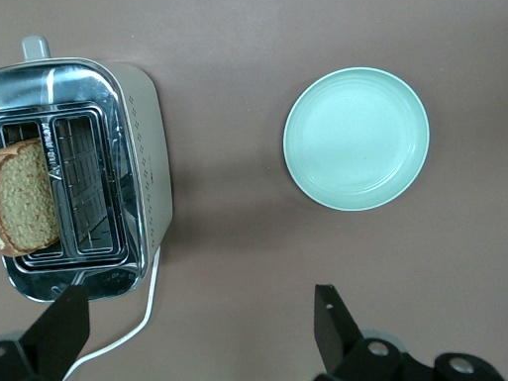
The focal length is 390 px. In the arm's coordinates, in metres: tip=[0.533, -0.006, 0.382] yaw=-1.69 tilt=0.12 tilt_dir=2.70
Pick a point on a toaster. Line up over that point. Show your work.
Toaster: at (70, 173)
Where the gripper would land: (229, 137)
Error right in the image ≈ -0.155 m
Error up in the image ≈ -0.003 m
Image right, in the arm's axes = (cos(yaw), sin(yaw)) = (cos(-1.69), sin(-1.69)) = (-0.119, -0.993)
Image up, in the arm's axes = (-sin(yaw), cos(yaw)) = (0.993, -0.119)
Move = error right * image right + error up * image up = -0.155 * (-0.119, -0.993) + (-0.003) * (0.993, -0.119) = (0.015, 0.154) m
Goal = tip + move = (0.533, -0.006) + (0.015, 0.154) = (0.548, 0.148) m
Distance to move = sqrt(0.015^2 + 0.154^2) = 0.155 m
Already lined up (within 0.02 m)? 0.155 >= 0.02, so no
